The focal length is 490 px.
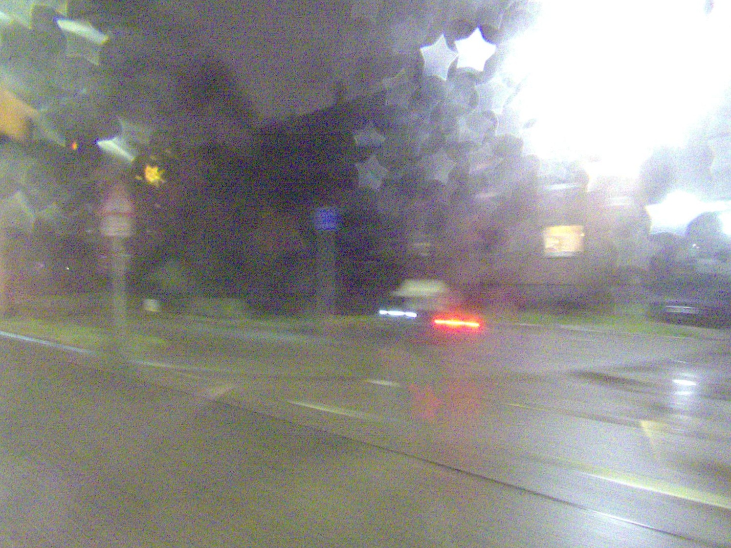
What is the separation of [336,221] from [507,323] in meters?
5.95

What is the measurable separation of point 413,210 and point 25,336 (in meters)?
12.2

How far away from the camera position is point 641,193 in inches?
755

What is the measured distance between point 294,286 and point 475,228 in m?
11.0

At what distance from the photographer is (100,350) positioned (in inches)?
394

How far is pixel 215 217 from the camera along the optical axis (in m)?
15.9

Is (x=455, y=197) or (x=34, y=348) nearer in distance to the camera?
(x=34, y=348)

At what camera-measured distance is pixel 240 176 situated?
57.8 feet

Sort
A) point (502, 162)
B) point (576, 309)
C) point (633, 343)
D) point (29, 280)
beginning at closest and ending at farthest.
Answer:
point (633, 343) → point (576, 309) → point (502, 162) → point (29, 280)

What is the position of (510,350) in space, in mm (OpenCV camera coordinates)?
(2814, 1455, 9720)

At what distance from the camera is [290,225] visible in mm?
16091

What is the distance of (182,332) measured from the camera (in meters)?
13.2

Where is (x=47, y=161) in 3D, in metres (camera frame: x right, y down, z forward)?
(-26.19, -9.03, 38.60)

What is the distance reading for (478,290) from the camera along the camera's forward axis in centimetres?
2314

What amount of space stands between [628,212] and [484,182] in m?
9.20

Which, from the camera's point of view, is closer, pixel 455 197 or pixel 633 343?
pixel 633 343

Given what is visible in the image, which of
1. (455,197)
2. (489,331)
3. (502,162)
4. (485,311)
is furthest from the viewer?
(455,197)

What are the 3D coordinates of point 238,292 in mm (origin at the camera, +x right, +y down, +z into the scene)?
(-4452, 625, 16887)

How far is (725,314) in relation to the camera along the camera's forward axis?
13.7 metres

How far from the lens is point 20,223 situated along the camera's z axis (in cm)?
3683

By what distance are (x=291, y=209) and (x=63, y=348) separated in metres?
7.34

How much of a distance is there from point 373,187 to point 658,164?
1448 cm

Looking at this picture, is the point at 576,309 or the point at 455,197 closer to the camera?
the point at 576,309
